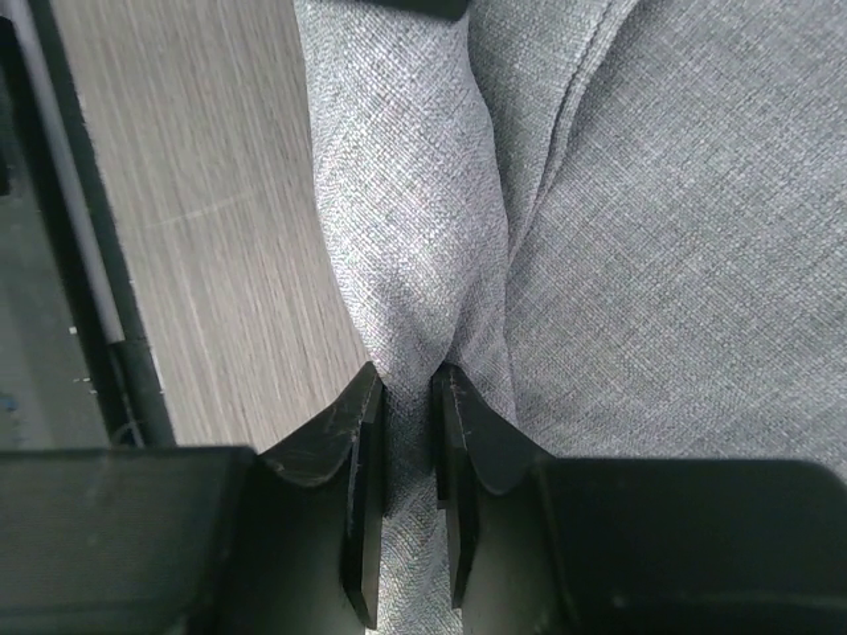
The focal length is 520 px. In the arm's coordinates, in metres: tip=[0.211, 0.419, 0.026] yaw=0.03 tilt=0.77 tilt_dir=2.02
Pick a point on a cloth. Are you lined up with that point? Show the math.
Cloth: pixel (584, 199)
Spot straight below the gripper: (429, 369)
Error right in the image: about 0.043 m
Error up in the image: about 0.051 m
Image right, in the arm's axes = (cos(yaw), sin(yaw)) = (cos(0.03), sin(0.03)) = (1.000, 0.030)
Image up, in the arm's axes = (-sin(yaw), cos(yaw)) = (-0.030, 1.000)
Move = error right * image right + error up * image up = 0.043 * (1.000, 0.030) + 0.051 * (-0.030, 1.000) = (0.041, 0.052) m
Target = tip + move = (0.211, 0.419) + (0.041, 0.052) = (0.252, 0.471) m
Length of the move = sqrt(0.041^2 + 0.052^2) = 0.066 m
Lined up (within 0.02 m)? 0.066 >= 0.02, so no
